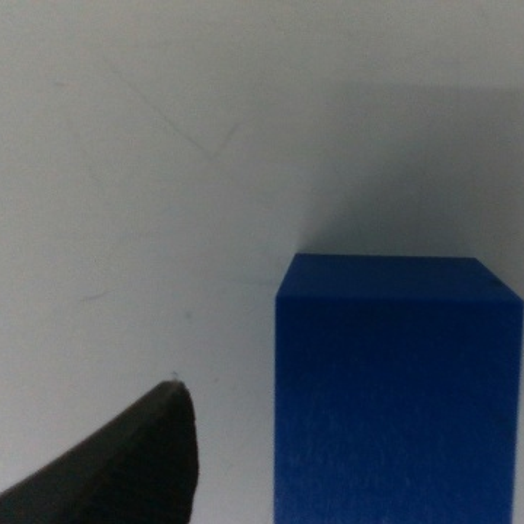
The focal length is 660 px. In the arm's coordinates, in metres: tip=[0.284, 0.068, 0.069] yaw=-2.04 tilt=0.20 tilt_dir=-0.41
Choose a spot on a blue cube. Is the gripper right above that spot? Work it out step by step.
Blue cube: at (399, 325)
Where the gripper would land: (391, 387)
Gap right in the image ≈ 0.002 m
Gap up in the image ≈ 0.013 m
Image right, in the arm's axes = (cos(yaw), sin(yaw)) = (cos(-2.04), sin(-2.04)) = (-0.452, -0.892)
Image up, in the arm's axes = (-sin(yaw), cos(yaw)) = (0.892, -0.452)
Move = gap right × image right + gap up × image up = 0.002 × (-0.452, -0.892) + 0.013 × (0.892, -0.452) = (0.011, -0.008) m
New position = tip + move = (0.284, 0.068) + (0.011, -0.008) = (0.295, 0.060) m
Length of the move = √(0.011² + (-0.008)²) = 0.014 m
Lined up (within 0.02 m)? 0.014 < 0.02, so yes
